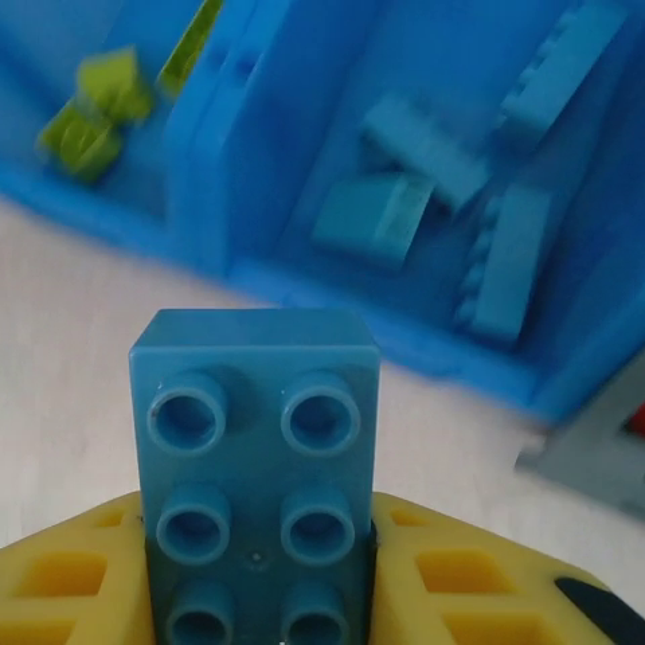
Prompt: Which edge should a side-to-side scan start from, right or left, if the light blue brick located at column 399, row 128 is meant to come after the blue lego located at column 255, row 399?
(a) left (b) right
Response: a

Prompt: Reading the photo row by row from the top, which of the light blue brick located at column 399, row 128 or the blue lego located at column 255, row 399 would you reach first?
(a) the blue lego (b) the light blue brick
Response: b

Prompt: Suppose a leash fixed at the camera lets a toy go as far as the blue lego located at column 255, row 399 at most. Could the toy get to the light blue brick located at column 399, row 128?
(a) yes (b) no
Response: b

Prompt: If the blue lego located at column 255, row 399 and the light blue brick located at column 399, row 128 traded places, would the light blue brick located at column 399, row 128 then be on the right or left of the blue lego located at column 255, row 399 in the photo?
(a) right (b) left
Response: b

